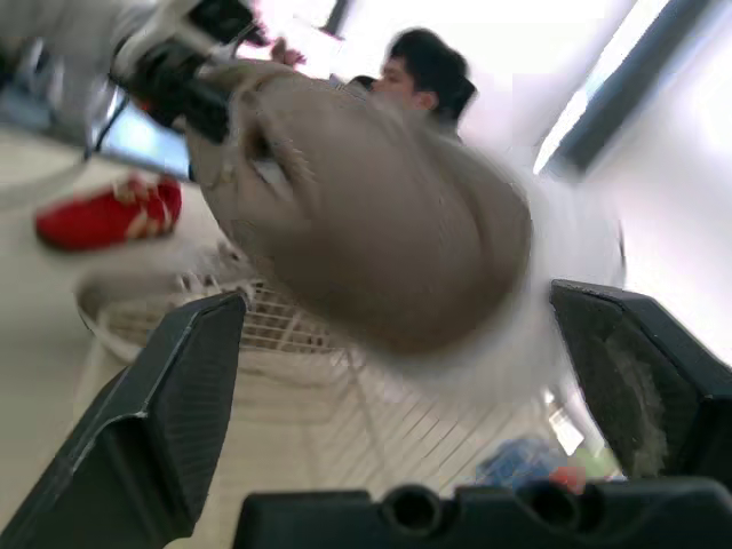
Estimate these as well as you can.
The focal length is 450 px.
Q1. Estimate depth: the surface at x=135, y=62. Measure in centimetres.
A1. 28.4 cm

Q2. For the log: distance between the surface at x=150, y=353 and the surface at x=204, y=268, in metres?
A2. 0.456 m

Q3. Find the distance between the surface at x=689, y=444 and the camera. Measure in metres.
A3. 0.062 m

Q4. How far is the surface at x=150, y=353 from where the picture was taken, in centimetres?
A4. 7.1 cm

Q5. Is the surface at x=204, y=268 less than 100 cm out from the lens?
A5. yes

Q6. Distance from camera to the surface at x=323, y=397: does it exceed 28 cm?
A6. yes

